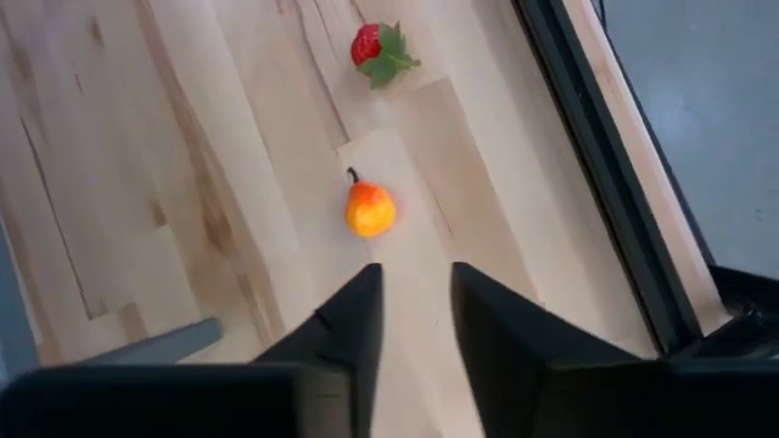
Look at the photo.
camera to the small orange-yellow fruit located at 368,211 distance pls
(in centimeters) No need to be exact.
24
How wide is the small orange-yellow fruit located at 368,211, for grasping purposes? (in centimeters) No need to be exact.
3
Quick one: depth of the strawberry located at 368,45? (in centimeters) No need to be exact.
23
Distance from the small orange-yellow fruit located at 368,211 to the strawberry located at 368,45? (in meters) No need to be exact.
0.10
